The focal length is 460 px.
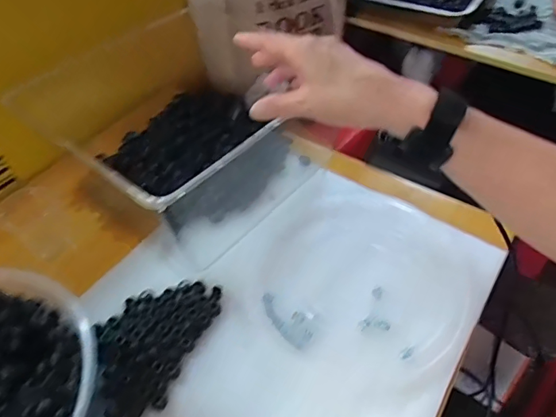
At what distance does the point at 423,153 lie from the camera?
36.6 cm

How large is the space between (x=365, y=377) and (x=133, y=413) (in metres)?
0.223

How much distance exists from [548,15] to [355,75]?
2.192 feet

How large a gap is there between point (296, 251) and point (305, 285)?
0.050m

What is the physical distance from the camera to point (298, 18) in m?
0.771

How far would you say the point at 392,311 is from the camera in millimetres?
497

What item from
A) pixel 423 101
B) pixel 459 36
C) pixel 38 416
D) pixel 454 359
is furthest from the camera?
pixel 459 36

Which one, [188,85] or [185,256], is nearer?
[185,256]

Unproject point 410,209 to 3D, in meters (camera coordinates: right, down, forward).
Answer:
(0.174, 0.002, 0.582)

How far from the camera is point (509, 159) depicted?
353 millimetres

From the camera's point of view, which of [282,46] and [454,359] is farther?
[454,359]

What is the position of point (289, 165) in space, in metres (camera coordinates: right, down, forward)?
(0.017, -0.063, 0.658)

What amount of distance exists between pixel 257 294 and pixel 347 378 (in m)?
0.133

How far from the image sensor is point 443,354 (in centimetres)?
45.8

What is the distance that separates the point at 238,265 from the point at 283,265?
0.054 metres

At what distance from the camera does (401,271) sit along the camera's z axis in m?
0.524

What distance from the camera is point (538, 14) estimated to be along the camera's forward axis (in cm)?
80.6

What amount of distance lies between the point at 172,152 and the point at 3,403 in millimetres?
349

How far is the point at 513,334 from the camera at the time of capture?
98.9cm

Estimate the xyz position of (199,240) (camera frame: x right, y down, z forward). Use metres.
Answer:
(-0.096, 0.040, 0.578)

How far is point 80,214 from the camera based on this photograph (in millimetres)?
644

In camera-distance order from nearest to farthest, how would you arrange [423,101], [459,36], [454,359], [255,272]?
1. [423,101]
2. [454,359]
3. [255,272]
4. [459,36]

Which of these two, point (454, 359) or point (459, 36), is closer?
point (454, 359)
